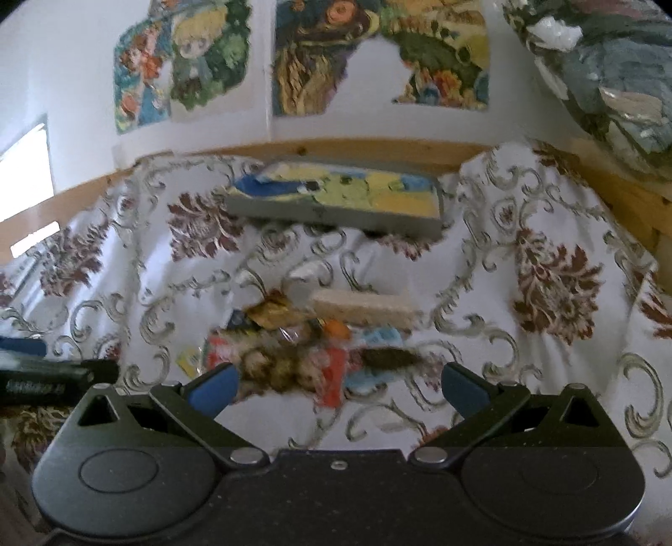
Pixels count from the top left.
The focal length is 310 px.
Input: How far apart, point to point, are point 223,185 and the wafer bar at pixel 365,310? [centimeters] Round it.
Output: Around 40 centimeters, point to point.
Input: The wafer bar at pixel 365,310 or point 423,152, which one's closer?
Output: Looks like the wafer bar at pixel 365,310.
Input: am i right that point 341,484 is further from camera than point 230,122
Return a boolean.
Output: false
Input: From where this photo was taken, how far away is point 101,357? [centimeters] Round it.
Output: It's about 30 centimeters away.
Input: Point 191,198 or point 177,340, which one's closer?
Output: Pretty sure it's point 177,340.
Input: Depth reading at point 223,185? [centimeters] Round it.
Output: Point 223,185 sits about 56 centimeters away.
